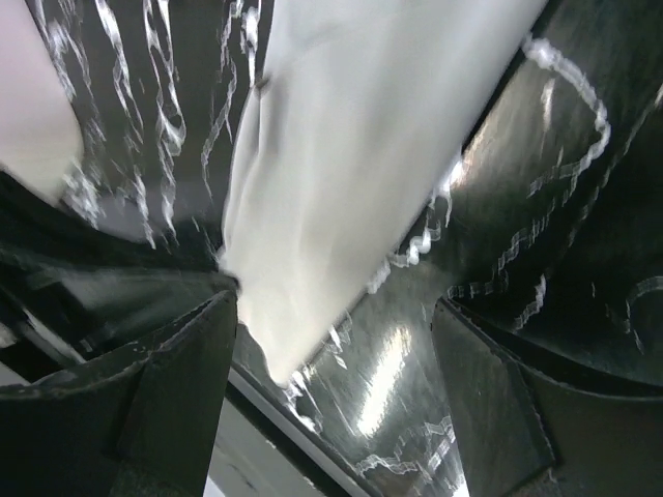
**Is the grey fabric at (378, 87) left or right of the robot hand?**
Right

